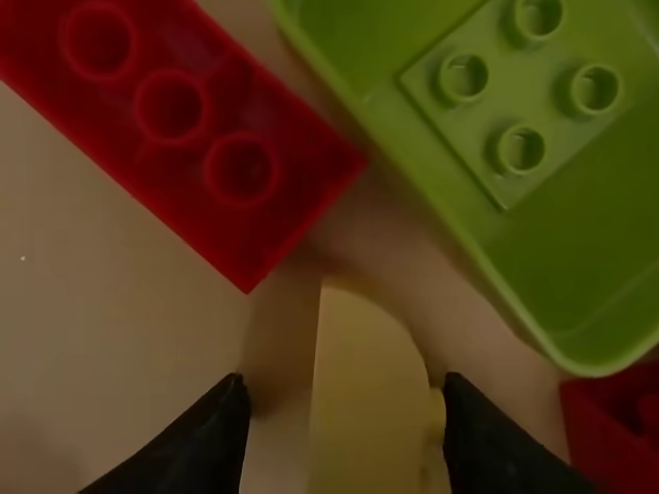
Could you estimate how far the red brick at pixel [206, 134] is from the camera, in meters? It's about 0.07 meters away.
In this photo, does the pale yellow block at pixel [372, 401] lie less than 0.1 meters from the point the shot was taken from? Return a boolean. True
I wonder if the green hollow block at pixel [576, 238] is further away from the camera than point [382, 228]. Return a boolean. False
Can you tell me whether point [146, 397] or point [452, 45] is closer to the camera? Point [452, 45] is closer to the camera.
Camera-to-point [50, 149] range, in meters? Close to 0.09 meters.
what depth is point [394, 55] at
[meters] The depth is 0.07 meters.
Check whether the distance from the camera to point [274, 331] exceeds 0.2 meters. Return a boolean. False
quick q: point [19, 74] under 0.14 meters from the cam? Return a boolean. True
